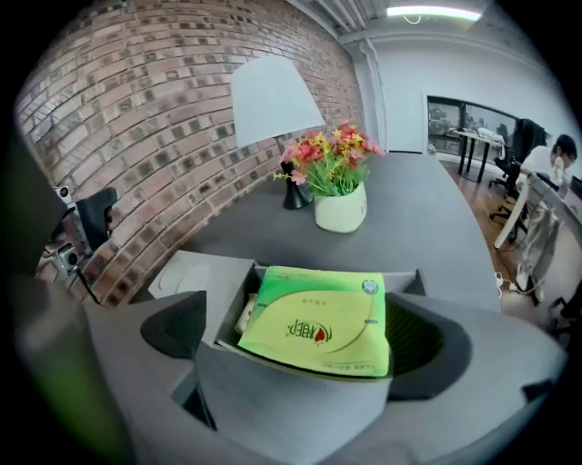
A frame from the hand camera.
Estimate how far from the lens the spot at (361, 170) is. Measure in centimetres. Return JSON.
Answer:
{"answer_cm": 21.4}
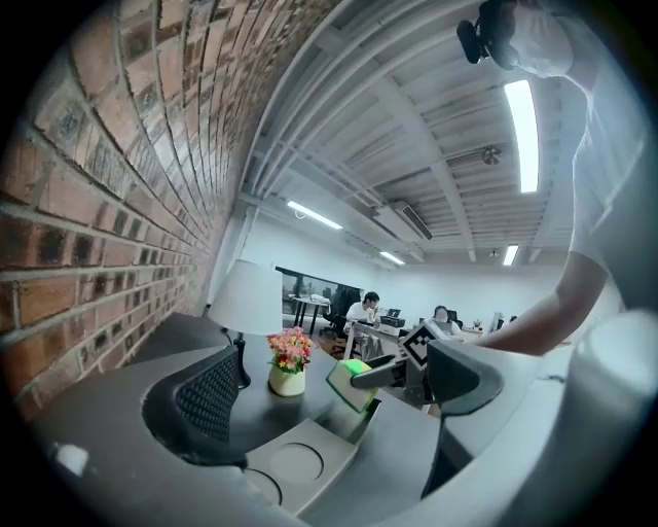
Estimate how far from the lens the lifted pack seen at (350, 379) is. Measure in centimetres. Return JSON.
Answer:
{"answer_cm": 25.6}
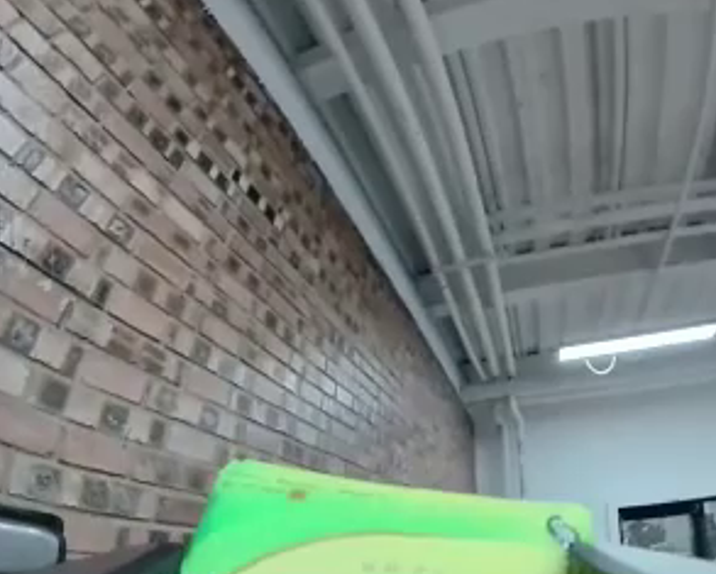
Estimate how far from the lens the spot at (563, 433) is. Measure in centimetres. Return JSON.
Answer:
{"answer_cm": 310.2}
